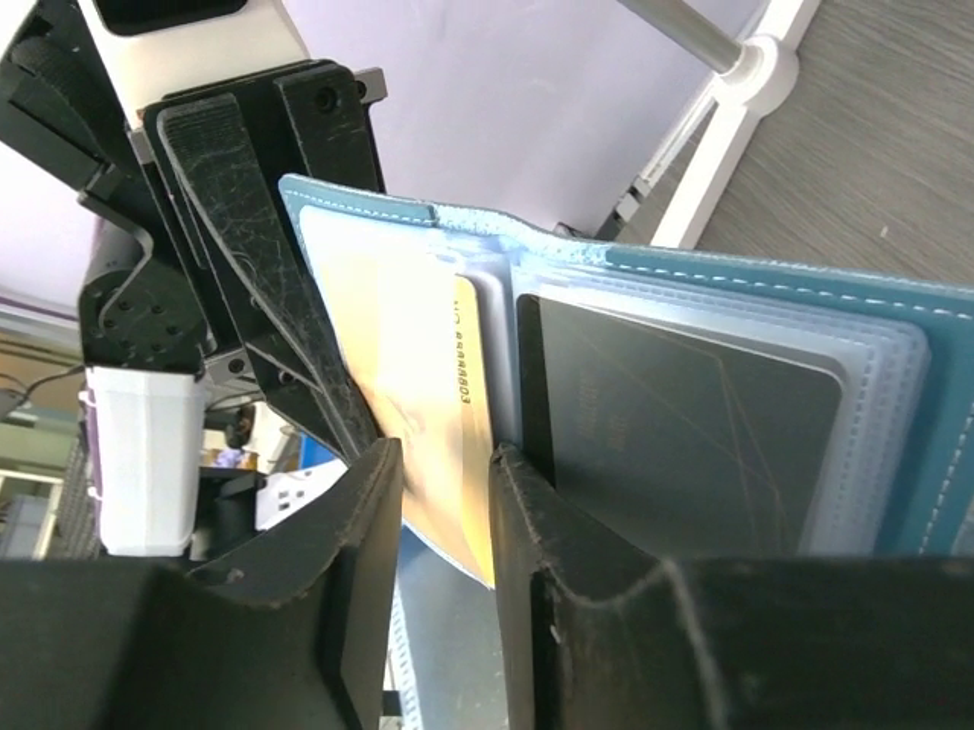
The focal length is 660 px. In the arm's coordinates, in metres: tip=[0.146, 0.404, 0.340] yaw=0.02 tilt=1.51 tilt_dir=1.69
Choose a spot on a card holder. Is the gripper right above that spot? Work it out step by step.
Card holder: at (971, 326)
Spot straight below the gripper: (441, 452)
Gap right in the picture: about 0.097 m
Gap up in the picture: about -0.021 m, ignoring height (the point only appears above the landing spot because of the viewpoint)
Picture right, in the arm's axes = (cos(yaw), sin(yaw)) = (cos(0.02), sin(0.02)) = (1.000, 0.020)
Picture up, in the arm's axes = (-sin(yaw), cos(yaw)) = (-0.020, 1.000)
Move = gap right * picture right + gap up * picture up = 0.097 * (1.000, 0.020) + (-0.021) * (-0.020, 1.000) = (0.097, -0.019) m
Goal = tip + move = (0.146, 0.404) + (0.097, -0.019) = (0.243, 0.385) m
Length of the move = sqrt(0.097^2 + (-0.019)^2) = 0.099 m
Lined up (within 0.02 m)? 0.099 >= 0.02, so no
